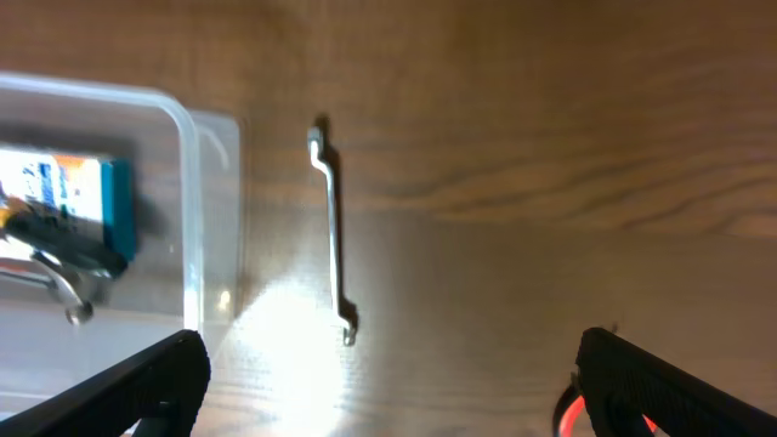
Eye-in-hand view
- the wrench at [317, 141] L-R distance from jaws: left by 5cm
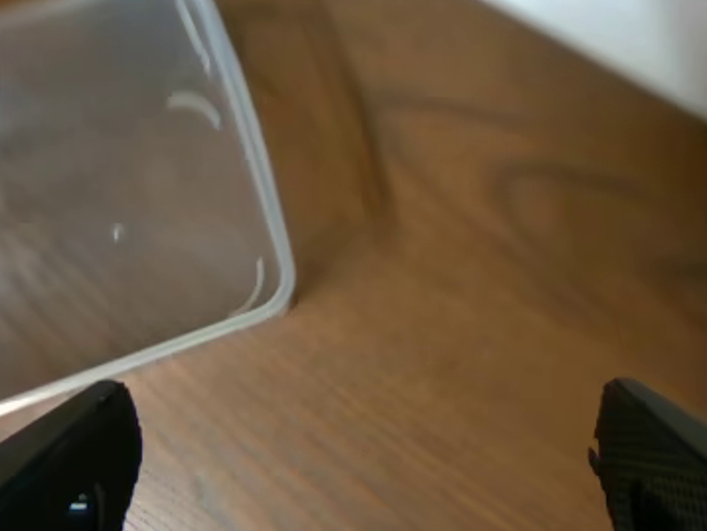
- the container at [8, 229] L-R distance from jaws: left by 21cm
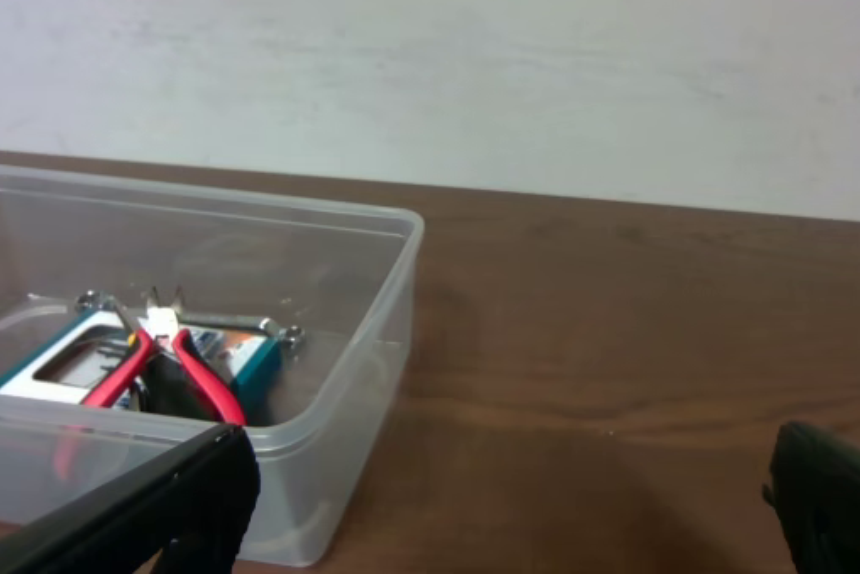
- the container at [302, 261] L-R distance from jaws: left by 13cm
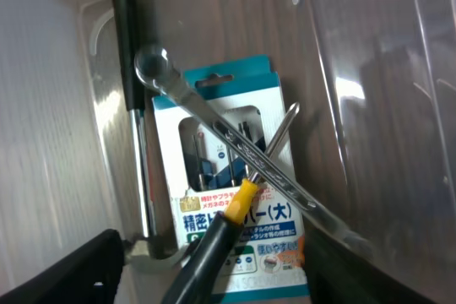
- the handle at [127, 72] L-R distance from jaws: left by 5cm
